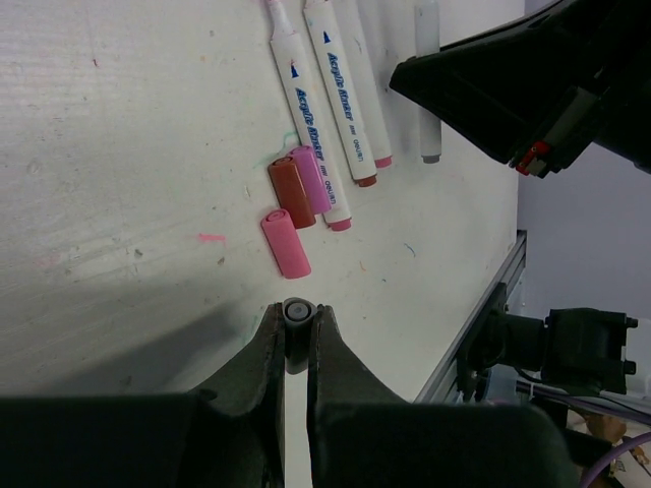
3D dist the short pen cap located at [297, 311] to the lilac cap located at [310, 173]:
7.0 cm
the maroon cap located at [292, 193] distance from the point at [491, 239]:
41.9 cm
the pink cap located at [286, 244] farther than the short pen cap located at [297, 311] by:
3.9 cm
